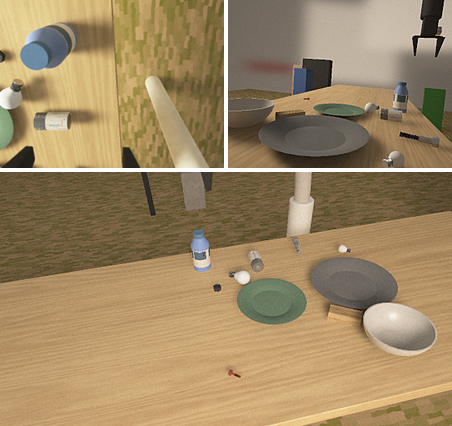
| depth to the bottle near (48, 46) | 20.8 cm |
| distance camera to the bulb near (11, 95) | 31.1 cm |
| farthest of the battery near (52, 121) and pixel (149, 124) | Pixel (149, 124) |
| nearer of pixel (31, 46) and pixel (81, 28) | Pixel (31, 46) |
| nearer item, pixel (51, 32) vs pixel (196, 68) | Pixel (51, 32) |
| real distance the bottle near (48, 46) to the battery near (52, 121) | 16.9 cm |
